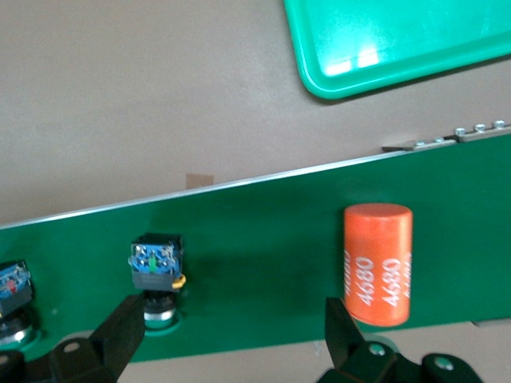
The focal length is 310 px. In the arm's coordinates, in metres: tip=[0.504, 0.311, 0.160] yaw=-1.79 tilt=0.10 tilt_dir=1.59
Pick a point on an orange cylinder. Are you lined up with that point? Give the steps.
Orange cylinder: pixel (378, 263)
Going straight down, the gripper lands at: (254, 247)
Offset right in the image: about 0.090 m
Offset up in the image: about 0.003 m
Image right, in the arm's axes = (cos(yaw), sin(yaw)) = (cos(-1.79), sin(-1.79)) = (-0.217, -0.976)
Image up, in the arm's axes = (-sin(yaw), cos(yaw)) = (0.976, -0.217)
Move = offset right * image right + offset up * image up = 0.090 * (-0.217, -0.976) + 0.003 * (0.976, -0.217) = (-0.017, -0.088) m
Goal = tip + move = (0.504, 0.311) + (-0.017, -0.088) = (0.487, 0.223) m
Distance to move = sqrt((-0.017)^2 + (-0.088)^2) = 0.090 m
Lined up (within 0.02 m)? 0.090 >= 0.02, so no
